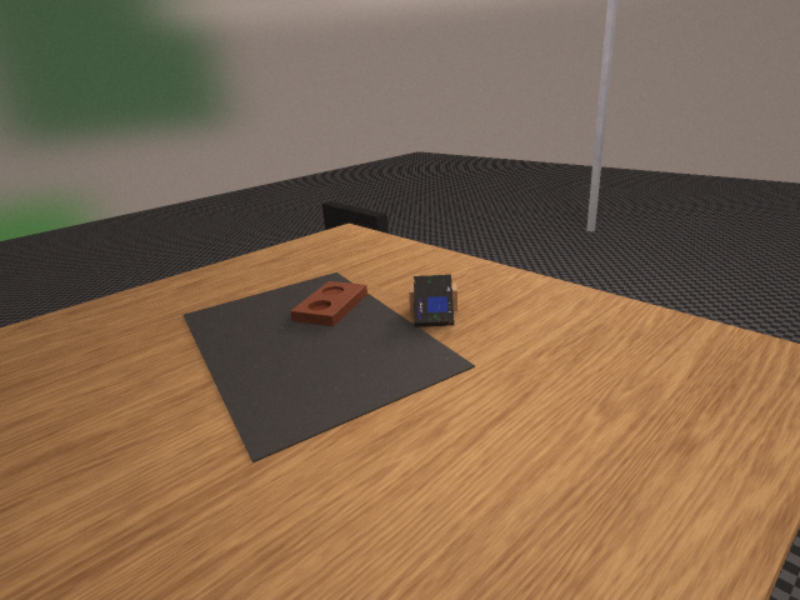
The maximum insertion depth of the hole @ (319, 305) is 10 millimeters.
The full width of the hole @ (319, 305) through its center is 39 millimeters.
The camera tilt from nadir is 65 deg.
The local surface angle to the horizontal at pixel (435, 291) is 37 deg.
